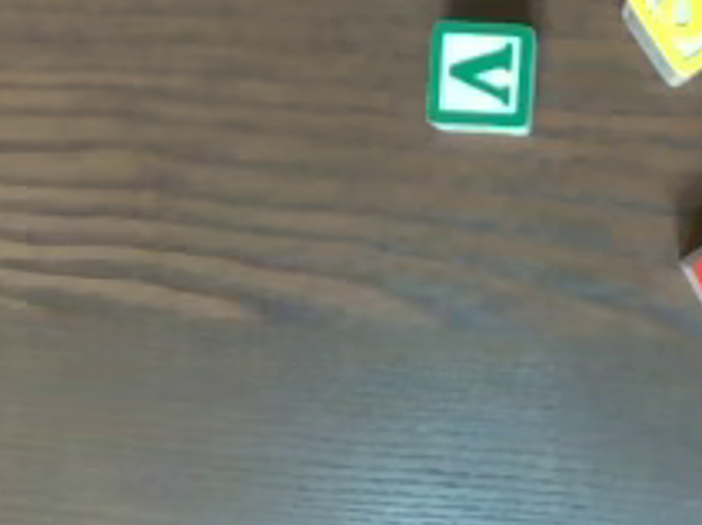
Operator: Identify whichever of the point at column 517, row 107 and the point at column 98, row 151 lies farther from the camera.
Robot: The point at column 98, row 151
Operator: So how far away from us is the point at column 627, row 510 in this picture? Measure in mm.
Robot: 341 millimetres
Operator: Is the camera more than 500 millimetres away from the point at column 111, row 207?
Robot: Nope
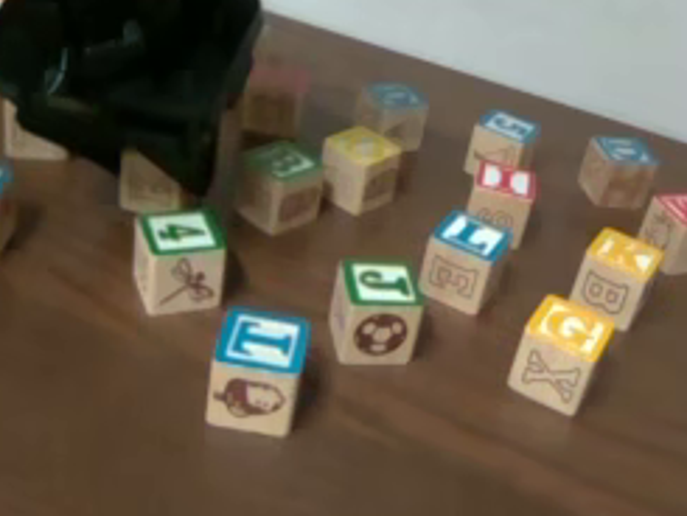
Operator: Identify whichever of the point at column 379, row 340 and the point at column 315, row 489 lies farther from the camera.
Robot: The point at column 379, row 340
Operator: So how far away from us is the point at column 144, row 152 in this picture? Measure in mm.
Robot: 363 millimetres
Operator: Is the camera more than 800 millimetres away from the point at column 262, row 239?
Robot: Nope
